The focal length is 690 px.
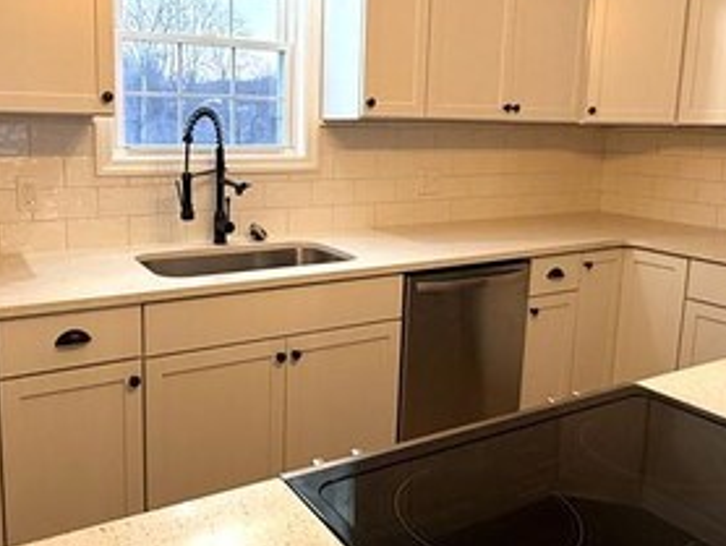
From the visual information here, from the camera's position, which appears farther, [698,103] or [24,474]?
[698,103]

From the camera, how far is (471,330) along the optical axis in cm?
260

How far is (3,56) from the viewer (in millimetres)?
1837

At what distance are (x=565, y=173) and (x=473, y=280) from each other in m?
1.41

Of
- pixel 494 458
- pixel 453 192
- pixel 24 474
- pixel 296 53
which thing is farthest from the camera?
pixel 453 192

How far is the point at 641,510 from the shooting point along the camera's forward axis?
1.01 meters

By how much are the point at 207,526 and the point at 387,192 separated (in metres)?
2.33

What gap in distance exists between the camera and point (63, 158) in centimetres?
227

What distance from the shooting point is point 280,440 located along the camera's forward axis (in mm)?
2219

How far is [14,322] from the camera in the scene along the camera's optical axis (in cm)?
169

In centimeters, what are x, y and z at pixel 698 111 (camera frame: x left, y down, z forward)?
(-140, -70, 301)

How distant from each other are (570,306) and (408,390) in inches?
33.5

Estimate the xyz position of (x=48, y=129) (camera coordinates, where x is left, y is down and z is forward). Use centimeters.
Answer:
(107, -49, 222)

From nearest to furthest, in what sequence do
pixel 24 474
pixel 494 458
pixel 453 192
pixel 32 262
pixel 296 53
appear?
pixel 494 458 → pixel 24 474 → pixel 32 262 → pixel 296 53 → pixel 453 192

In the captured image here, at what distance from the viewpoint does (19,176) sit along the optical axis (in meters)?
2.20

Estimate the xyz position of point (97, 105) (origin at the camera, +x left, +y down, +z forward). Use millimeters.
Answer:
(814, -512, 2010)

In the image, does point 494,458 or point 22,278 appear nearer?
point 494,458

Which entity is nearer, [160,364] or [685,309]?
[160,364]

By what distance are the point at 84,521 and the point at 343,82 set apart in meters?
1.76

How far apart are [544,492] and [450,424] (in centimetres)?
165

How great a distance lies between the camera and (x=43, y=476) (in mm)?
1820

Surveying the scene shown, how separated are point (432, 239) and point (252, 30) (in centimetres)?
111

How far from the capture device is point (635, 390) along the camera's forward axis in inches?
52.2
